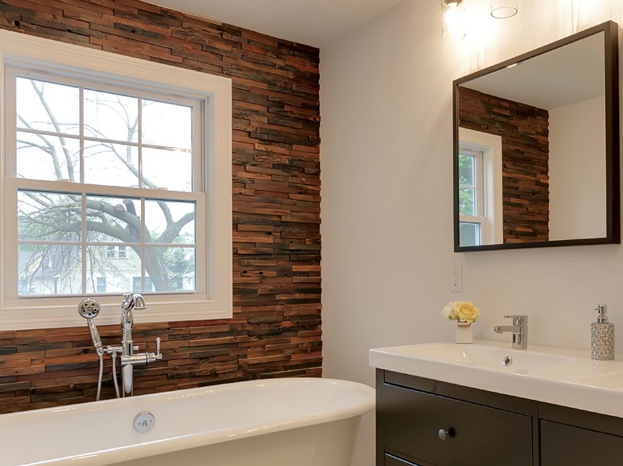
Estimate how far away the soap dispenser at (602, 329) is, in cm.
192.7
